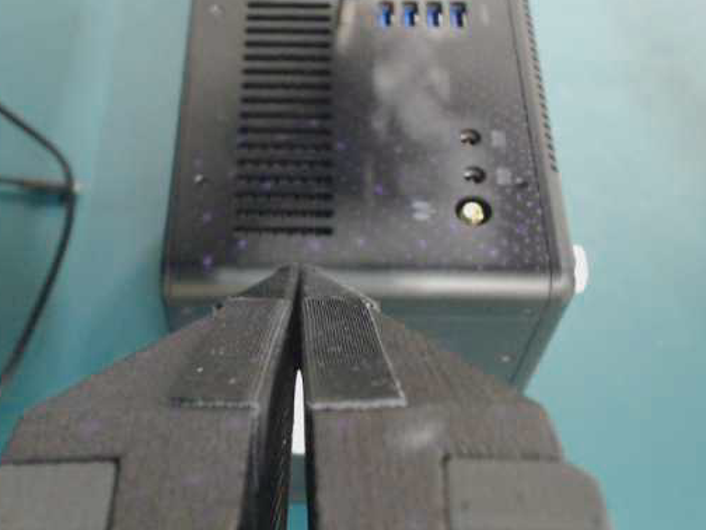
[INFO] distance from camera to the spot at (x=98, y=34): 59.1 centimetres
[INFO] measured distance the spot at (x=533, y=283) to the spot at (x=10, y=132): 38.4 centimetres
[INFO] the spot at (x=650, y=84) depth estimate: 62.6 centimetres
[INFO] farther from camera (the spot at (x=654, y=188) vs the spot at (x=533, y=283)): the spot at (x=654, y=188)
[INFO] measured depth of the spot at (x=53, y=138): 54.1 centimetres
